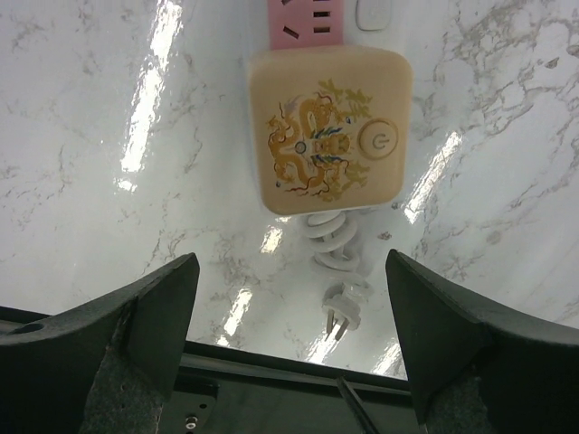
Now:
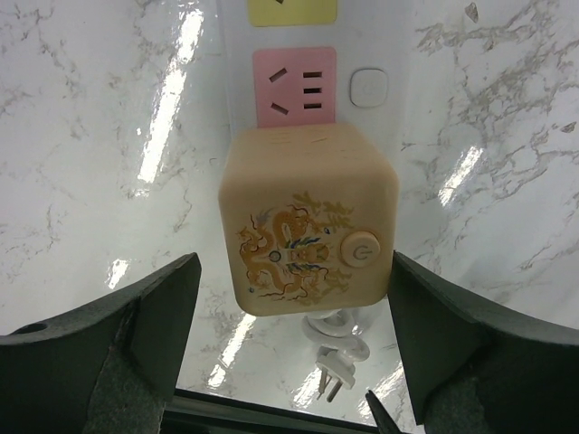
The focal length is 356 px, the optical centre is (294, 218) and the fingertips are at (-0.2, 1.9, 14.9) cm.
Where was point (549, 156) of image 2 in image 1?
[535, 92]
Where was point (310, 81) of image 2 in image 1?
[320, 5]
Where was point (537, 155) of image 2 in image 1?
[524, 91]
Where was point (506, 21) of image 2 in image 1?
out of view
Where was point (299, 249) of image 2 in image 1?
[323, 140]
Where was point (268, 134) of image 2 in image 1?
[282, 51]
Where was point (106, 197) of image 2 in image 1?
[118, 137]
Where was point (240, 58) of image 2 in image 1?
out of view
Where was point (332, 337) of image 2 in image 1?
[339, 271]
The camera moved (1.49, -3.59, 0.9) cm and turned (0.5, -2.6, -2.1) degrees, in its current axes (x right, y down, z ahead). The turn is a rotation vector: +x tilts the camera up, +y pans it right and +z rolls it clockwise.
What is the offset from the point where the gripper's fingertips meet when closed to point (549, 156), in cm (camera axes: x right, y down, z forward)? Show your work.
Match in image 1: (535, 92)
Lens distortion: small
Corrected for the turn = (535, 92) rotated by (-0.5, 2.6, 2.1) degrees = (563, 101)
Parallax in y = 101 - 156 = -55 px
Pixels from centre = 101 - 218 = -117 px
Depth = (focal length × move down - pixels from centre × move ahead) / parallax = (356 × (-3.59) - (-117) × 0.9) / (-55) = (-1278.04 - (-105.3)) / (-55) = -1172.74 / (-55) = 21.3 cm
Right of the camera ≈ 15.5 cm
Down from the camera ≈ -3.8 cm
Offset = (right, down, depth) - fingertips = (15.5, -3.8, 21.3) - (-0.2, 1.9, 14.9) = (15.7, -5.7, 6.4) cm
Would closing now pinch that exact spot? no
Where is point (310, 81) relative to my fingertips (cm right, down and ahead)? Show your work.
Match in image 1: (320, 5)
Lens distortion: small
Corrected for the turn = (320, 5) rotated by (-0.5, 2.6, 2.1) degrees = (344, 10)
Parallax in y = 10 - 81 = -71 px
Pixels from centre = 10 - 218 = -208 px
Depth = (focal length × move down - pixels from centre × move ahead) / parallax = (356 × (-3.59) - (-208) × 0.9) / (-71) = (-1278.04 - (-187.2)) / (-71) = -1090.84 / (-71) = 15.4 cm
Right of the camera = (x - centre x) × depth / focal length = (310 - 294) × 15.4 / 356 = 0.7 cm
Down from the camera = (y - centre y) × depth / focal length = (81 - 218) × 15.4 / 356 = -5.9 cm
Offset = (right, down, depth) - fingertips = (0.7, -5.9, 15.4) - (-0.2, 1.9, 14.9) = (0.9, -7.8, 0.5) cm
Would closing now pinch that exact spot? no
